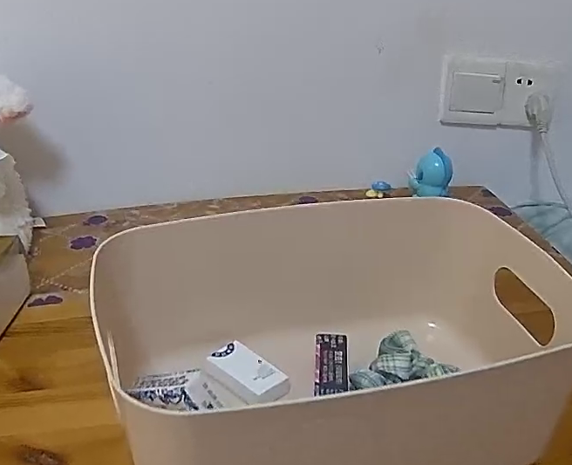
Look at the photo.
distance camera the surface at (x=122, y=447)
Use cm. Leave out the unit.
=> 41.2
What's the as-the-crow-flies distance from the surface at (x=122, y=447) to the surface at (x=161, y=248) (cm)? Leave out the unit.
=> 14.0
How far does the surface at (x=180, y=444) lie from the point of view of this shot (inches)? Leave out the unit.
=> 10.8
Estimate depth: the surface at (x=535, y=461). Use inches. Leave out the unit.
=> 16.2
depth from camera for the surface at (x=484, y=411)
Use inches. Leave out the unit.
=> 12.9
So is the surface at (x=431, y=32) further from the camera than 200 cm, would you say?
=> no
